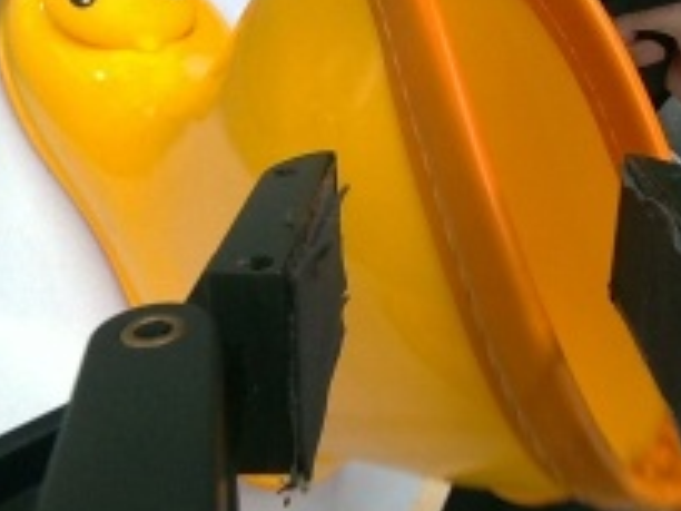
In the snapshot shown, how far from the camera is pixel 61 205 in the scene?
0.888 feet

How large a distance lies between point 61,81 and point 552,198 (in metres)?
0.164

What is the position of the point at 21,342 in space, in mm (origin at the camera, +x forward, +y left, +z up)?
(255, 104, -28)

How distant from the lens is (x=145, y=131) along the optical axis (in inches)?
9.45

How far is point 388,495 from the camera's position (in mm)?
288

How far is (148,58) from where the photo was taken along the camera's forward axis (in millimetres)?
243

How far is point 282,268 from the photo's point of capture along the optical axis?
80 mm

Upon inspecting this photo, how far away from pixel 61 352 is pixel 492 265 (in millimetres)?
188

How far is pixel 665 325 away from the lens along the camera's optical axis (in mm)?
91

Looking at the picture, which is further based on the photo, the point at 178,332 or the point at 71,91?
the point at 71,91

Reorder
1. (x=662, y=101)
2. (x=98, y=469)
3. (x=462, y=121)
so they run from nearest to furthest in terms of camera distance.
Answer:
(x=98, y=469) → (x=462, y=121) → (x=662, y=101)

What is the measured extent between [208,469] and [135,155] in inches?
7.75

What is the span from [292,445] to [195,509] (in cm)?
3.0

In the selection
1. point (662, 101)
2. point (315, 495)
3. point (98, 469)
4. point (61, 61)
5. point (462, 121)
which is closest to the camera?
point (98, 469)

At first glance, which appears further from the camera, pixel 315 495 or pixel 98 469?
pixel 315 495

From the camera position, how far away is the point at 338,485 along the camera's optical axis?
0.282 m

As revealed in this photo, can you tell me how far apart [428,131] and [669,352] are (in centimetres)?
5.4

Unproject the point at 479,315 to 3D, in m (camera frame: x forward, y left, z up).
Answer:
(0.119, -0.023, -0.010)

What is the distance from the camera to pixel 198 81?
0.800ft

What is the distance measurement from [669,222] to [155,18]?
0.200 metres

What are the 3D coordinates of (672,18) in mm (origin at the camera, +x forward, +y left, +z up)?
(305, -149, 107)

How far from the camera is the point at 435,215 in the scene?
0.404ft

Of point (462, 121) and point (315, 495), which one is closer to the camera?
point (462, 121)
